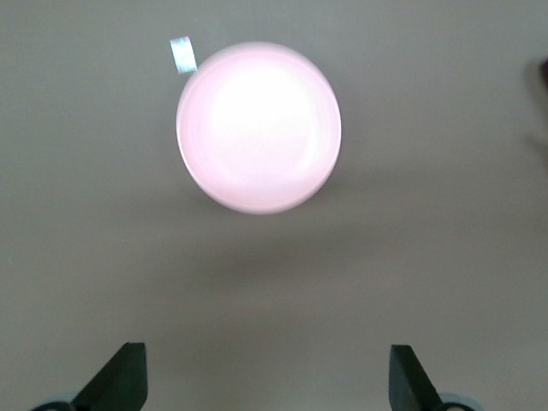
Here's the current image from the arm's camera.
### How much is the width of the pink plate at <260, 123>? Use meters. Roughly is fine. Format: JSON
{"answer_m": 0.20}

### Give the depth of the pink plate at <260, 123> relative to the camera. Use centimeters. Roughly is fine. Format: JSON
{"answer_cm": 51}

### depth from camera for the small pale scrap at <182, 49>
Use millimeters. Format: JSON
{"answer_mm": 491}

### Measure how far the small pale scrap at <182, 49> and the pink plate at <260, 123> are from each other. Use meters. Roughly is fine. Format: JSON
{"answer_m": 0.13}

